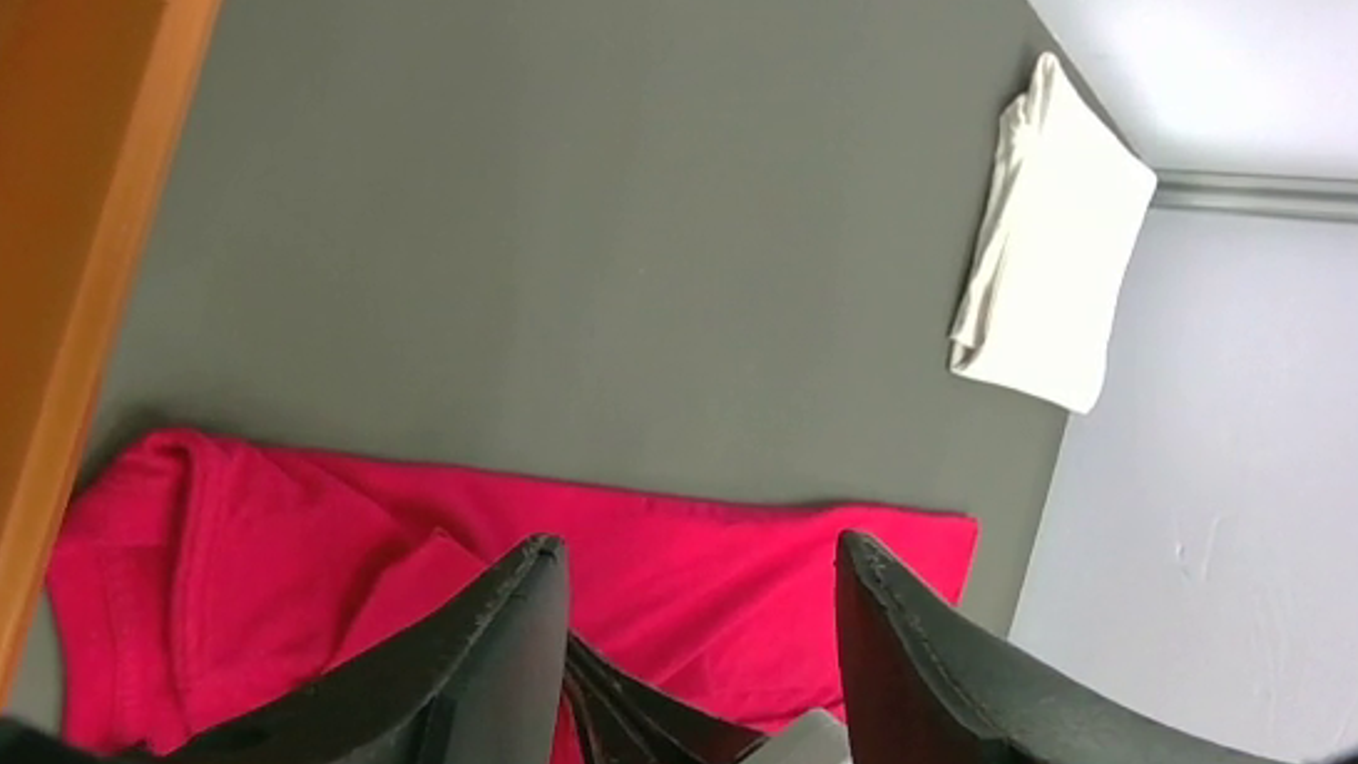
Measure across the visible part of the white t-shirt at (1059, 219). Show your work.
Real size ≈ 22.0 cm
Edge pixels: (1014, 389), (1090, 107)
Apparent size = √((1090 − 1014)² + (389 − 107)²) = 292 px
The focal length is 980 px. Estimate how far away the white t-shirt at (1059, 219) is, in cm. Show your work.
Distance from the camera = focal length × real size ÷ apparent size = 980 × 22.0 ÷ 292 = 73.8 cm
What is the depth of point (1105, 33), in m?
0.682
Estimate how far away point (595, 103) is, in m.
0.391
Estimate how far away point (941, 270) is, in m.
0.649
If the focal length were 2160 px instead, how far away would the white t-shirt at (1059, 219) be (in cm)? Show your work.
Distance from the camera = focal length × real size ÷ apparent size = 2160 × 22.0 ÷ 292 = 162.7 cm
